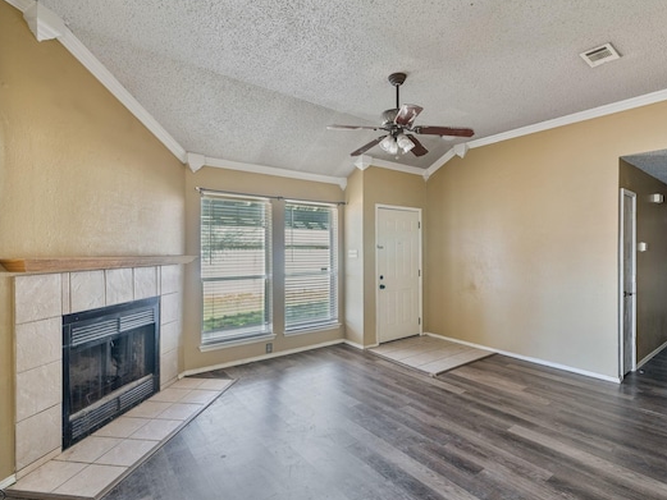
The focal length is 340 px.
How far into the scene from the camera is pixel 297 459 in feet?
7.86

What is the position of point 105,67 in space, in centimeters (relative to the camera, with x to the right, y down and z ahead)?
(-183, -147, 289)

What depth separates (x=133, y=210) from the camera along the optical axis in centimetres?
328

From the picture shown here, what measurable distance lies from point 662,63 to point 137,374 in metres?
5.45

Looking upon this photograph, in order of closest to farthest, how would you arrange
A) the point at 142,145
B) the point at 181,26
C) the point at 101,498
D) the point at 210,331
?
the point at 101,498, the point at 181,26, the point at 142,145, the point at 210,331

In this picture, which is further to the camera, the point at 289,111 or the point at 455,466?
the point at 289,111

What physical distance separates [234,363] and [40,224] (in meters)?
2.72

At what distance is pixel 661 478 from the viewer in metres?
2.05

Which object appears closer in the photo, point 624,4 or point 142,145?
point 624,4

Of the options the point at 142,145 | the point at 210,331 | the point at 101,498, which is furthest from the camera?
the point at 210,331

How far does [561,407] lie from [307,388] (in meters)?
2.46

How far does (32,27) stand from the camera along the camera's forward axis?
2305 millimetres

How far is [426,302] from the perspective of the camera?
577 cm

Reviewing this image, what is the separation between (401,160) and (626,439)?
423cm

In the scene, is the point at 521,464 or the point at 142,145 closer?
the point at 521,464

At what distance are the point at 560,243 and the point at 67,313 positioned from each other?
495 centimetres

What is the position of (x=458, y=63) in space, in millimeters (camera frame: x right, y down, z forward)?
(1063, -1566, 2881)

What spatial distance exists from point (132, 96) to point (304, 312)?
129 inches

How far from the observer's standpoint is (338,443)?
8.49ft

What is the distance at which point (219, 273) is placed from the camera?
4417 mm

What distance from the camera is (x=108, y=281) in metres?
2.95

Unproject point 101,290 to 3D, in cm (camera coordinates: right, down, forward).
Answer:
(-188, 34, 287)

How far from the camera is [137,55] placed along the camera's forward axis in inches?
112
